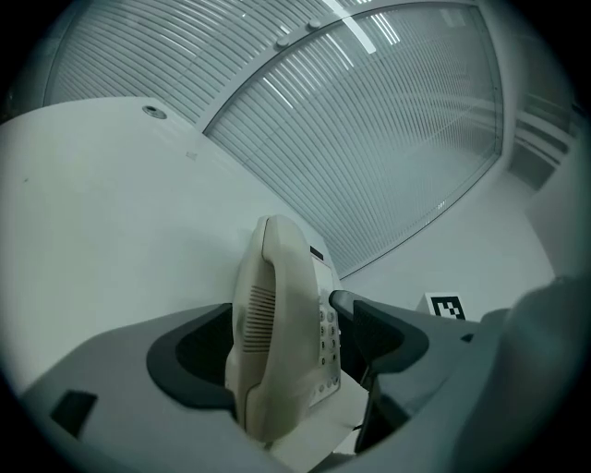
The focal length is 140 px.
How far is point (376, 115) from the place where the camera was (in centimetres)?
34.9

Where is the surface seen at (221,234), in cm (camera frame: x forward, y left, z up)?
(18.7, 10.8, 0.3)

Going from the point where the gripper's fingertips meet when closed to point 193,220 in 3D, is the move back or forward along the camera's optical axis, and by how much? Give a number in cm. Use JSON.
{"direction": "forward", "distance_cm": 4.8}

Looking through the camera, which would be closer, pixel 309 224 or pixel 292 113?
pixel 292 113

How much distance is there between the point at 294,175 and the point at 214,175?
28.3 cm

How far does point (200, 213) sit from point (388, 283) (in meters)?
0.99

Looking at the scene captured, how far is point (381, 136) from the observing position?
0.40m

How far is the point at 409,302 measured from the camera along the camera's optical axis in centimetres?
64.4

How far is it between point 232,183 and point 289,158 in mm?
227

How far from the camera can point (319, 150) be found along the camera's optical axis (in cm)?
41.9

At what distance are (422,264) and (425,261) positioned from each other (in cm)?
2.5

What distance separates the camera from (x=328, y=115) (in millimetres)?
348

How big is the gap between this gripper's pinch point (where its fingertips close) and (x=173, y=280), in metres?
0.12

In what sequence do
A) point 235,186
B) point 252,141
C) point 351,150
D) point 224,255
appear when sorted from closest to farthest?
point 224,255 < point 235,186 < point 252,141 < point 351,150

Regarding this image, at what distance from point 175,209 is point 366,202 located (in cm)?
65.0

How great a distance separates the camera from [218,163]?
288 millimetres

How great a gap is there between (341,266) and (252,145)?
814mm

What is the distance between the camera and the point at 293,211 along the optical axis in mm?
548

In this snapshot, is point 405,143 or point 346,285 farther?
point 346,285

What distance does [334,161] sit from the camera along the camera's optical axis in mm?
449

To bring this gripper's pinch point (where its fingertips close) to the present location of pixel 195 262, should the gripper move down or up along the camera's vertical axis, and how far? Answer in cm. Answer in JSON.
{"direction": "up", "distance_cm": 2.5}

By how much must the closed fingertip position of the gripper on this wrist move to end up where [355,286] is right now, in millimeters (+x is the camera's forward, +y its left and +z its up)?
(779, -397, -295)

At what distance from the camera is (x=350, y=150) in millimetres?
427

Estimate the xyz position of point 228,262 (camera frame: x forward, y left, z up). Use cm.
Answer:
(17.0, 8.8, -3.5)

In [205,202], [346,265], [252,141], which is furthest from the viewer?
[346,265]

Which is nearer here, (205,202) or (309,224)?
(205,202)

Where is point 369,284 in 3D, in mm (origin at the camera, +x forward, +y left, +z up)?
(836, -488, -317)
